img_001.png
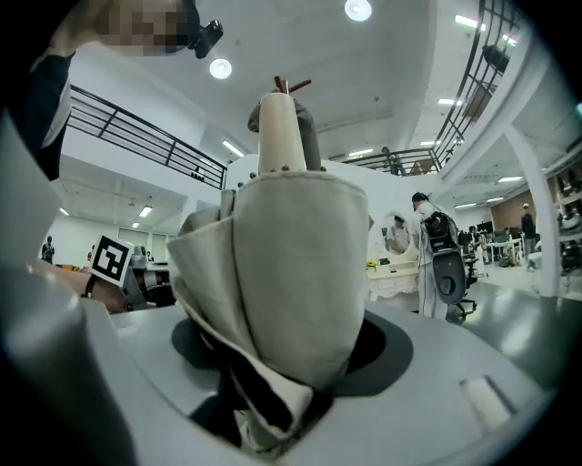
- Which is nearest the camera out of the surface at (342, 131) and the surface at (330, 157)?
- the surface at (342, 131)
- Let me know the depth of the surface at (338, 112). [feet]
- 12.8 ft
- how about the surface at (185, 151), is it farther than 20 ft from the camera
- no
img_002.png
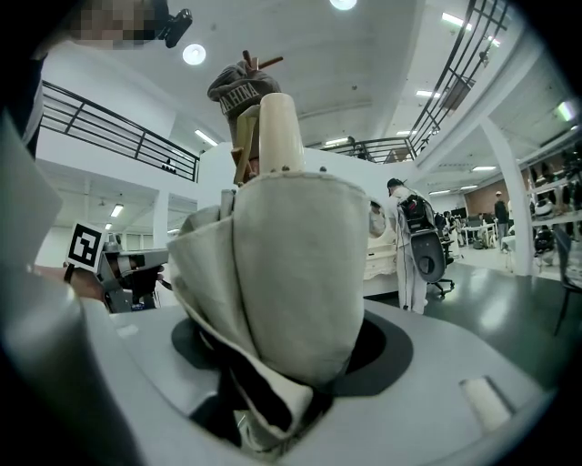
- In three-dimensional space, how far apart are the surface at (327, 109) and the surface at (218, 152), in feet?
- 14.1 ft
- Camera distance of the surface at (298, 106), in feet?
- 13.3 ft
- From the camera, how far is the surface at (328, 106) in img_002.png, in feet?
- 13.0 ft
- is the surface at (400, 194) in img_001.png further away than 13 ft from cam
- no
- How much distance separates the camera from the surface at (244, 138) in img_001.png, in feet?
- 14.8 ft
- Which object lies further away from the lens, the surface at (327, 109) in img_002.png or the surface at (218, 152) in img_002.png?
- the surface at (327, 109) in img_002.png
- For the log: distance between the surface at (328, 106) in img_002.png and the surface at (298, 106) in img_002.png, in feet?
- 3.6 ft
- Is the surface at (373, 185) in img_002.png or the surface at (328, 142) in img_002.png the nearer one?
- the surface at (373, 185) in img_002.png
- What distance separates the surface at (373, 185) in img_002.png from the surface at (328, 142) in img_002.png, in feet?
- 17.5 ft
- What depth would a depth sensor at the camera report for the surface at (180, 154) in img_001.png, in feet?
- 8.4 ft
